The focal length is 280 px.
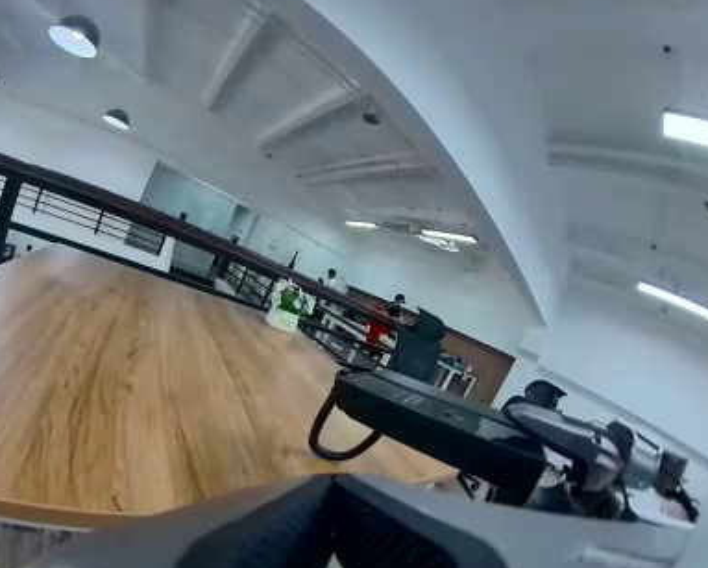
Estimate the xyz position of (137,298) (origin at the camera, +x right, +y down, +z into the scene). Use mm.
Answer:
(-552, 21, 597)

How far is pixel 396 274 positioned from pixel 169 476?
6.080 metres

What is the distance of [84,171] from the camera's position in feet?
12.956

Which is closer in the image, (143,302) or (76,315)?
(76,315)

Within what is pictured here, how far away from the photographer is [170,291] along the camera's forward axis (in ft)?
2.665

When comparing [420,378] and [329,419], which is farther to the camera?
[420,378]

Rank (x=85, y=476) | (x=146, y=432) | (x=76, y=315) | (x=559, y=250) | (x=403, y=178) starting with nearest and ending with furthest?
(x=85, y=476)
(x=146, y=432)
(x=76, y=315)
(x=559, y=250)
(x=403, y=178)

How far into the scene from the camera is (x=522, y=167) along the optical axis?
2462 mm

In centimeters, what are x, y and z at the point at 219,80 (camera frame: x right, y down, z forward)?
(-209.9, -347.0, 391.6)

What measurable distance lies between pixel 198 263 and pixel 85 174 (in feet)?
9.852

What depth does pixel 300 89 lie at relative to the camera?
3.750 meters

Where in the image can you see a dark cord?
(318, 433)

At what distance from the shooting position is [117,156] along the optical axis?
4310mm

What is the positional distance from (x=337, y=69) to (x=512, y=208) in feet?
7.265

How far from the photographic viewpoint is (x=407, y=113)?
1581 millimetres

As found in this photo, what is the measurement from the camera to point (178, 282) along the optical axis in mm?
1006

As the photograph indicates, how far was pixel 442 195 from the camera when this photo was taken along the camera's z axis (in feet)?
14.790

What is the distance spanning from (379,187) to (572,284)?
383.9cm
